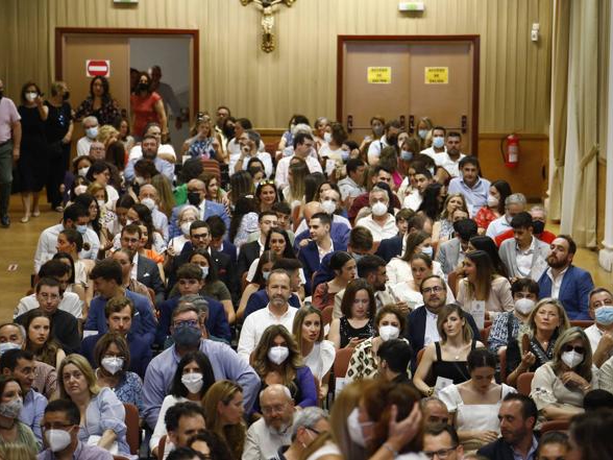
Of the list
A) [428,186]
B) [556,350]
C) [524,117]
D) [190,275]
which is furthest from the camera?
[524,117]

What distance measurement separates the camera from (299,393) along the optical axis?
7.98 metres

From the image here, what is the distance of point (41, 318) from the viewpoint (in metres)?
8.25

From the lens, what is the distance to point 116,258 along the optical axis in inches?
382

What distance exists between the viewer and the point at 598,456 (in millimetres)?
4623

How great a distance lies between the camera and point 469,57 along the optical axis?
20199 mm

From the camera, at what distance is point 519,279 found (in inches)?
371

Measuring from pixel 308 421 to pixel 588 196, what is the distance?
10.1 meters

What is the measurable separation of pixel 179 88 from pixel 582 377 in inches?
620

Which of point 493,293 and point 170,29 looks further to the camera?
point 170,29

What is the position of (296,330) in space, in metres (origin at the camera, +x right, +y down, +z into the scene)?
(-0.06, 0.63, 8.55)

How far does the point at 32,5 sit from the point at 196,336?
12979 millimetres

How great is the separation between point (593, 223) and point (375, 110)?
553 cm

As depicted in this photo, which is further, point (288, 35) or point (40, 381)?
point (288, 35)

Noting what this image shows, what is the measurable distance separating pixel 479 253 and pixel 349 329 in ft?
4.08

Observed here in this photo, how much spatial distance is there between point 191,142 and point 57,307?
27.0ft

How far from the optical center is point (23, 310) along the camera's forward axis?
914cm

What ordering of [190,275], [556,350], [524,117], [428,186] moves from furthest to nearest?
[524,117] > [428,186] > [190,275] > [556,350]

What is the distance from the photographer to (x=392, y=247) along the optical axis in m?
11.3

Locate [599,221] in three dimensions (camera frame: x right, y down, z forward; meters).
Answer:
(3.35, -0.10, 15.62)

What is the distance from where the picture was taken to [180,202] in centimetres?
1376

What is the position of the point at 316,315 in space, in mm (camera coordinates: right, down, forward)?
(62, 534, 8539)

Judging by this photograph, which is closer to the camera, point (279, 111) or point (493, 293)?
point (493, 293)
